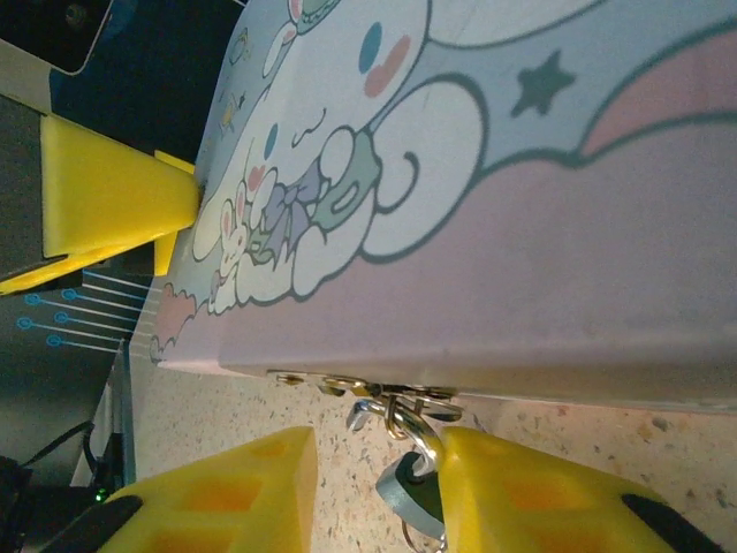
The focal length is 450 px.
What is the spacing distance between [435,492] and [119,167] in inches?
4.43

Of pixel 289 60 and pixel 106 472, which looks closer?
pixel 289 60

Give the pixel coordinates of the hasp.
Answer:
[380,389]

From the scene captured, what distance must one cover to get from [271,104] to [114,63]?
0.619m

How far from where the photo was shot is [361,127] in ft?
0.199

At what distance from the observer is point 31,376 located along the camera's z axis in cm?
64.2

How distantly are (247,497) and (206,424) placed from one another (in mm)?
245

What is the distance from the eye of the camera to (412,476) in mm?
100

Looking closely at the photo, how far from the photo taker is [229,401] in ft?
0.895

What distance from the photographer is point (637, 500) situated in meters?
0.062

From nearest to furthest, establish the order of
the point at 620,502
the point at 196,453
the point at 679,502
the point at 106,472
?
1. the point at 620,502
2. the point at 679,502
3. the point at 196,453
4. the point at 106,472

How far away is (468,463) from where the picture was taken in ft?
0.239

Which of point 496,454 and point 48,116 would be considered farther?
point 48,116

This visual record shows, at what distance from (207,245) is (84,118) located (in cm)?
60.8

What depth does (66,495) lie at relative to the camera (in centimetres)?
40.4

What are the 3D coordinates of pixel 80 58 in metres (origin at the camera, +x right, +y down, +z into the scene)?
(-0.117, -0.090, 0.180)

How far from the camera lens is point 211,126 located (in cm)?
14.9

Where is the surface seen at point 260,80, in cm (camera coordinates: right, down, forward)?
(-2.7, -5.0, 11.2)
